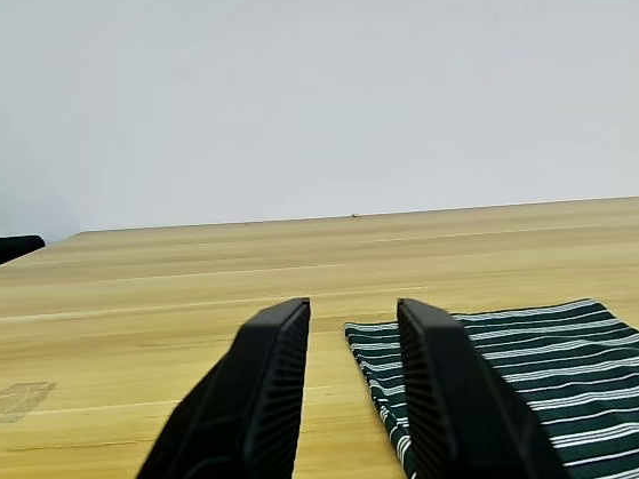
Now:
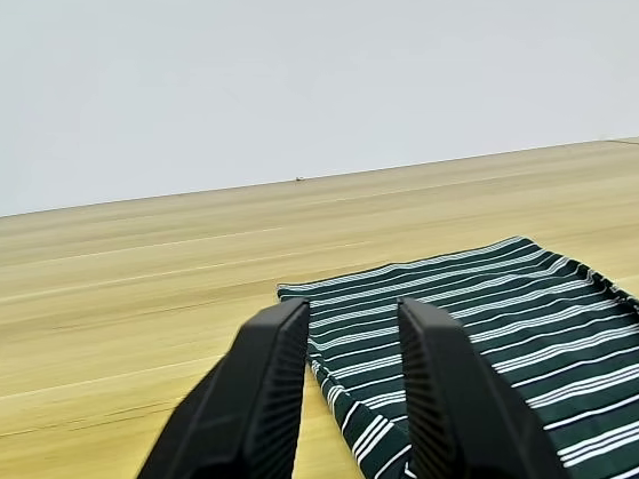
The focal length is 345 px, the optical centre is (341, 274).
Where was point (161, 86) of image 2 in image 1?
[242, 126]
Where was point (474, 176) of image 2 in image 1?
[533, 226]
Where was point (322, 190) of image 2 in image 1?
[379, 228]
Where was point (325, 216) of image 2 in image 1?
[383, 256]
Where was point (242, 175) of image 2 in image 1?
[303, 208]
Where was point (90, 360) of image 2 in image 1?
[178, 380]
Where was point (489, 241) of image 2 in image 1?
[558, 301]
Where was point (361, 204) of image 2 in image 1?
[418, 246]
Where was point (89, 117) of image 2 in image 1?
[177, 149]
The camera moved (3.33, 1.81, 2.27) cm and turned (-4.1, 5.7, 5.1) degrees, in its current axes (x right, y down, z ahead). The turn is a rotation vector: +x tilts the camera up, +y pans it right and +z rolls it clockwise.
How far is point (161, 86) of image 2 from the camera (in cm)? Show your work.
In image 1: (242, 126)
Lens distortion: small
Without the rotation = (242, 126) rotated by (4.1, -5.7, -5.1) degrees = (184, 101)
Shift in x = 184 - 161 = 23 px
Pixels from centre = 184 - 341 = -157 px
Depth = (focal length * move right - pixels from centre * move ahead) / shift = (345 * 3.33 - (-157) * 2.27) / 23 = (1148.85 - (-356.39)) / 23 = 1505.24 / 23 = 65.4 cm
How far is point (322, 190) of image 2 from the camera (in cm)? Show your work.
In image 1: (379, 228)
Lens distortion: small
Without the rotation = (379, 228) rotated by (4.1, -5.7, -5.1) degrees = (339, 201)
Shift in x = 339 - 322 = 17 px
Pixels from centre = 339 - 341 = -2 px
Depth = (focal length * move right - pixels from centre * move ahead) / shift = (345 * 3.33 - (-2) * 2.27) / 17 = (1148.85 - (-4.54)) / 17 = 1153.39 / 17 = 67.8 cm
